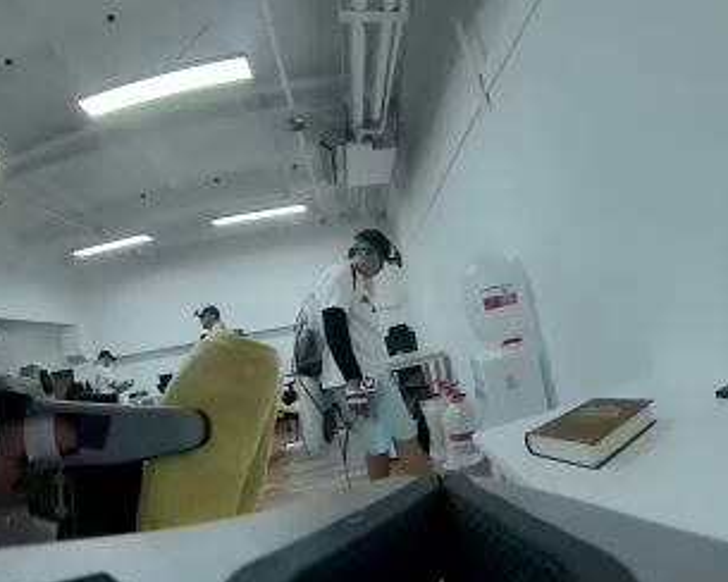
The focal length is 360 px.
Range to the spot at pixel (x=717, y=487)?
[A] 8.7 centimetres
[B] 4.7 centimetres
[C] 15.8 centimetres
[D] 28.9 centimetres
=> D
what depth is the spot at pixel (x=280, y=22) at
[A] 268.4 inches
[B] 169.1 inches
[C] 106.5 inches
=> C
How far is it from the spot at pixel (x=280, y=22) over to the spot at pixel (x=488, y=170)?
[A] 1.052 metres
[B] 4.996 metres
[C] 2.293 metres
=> C
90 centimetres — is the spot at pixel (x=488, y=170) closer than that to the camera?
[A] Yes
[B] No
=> B
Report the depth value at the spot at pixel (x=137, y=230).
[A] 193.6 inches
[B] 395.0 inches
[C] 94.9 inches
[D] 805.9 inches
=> A
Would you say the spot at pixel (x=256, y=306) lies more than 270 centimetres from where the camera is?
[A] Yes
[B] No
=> A
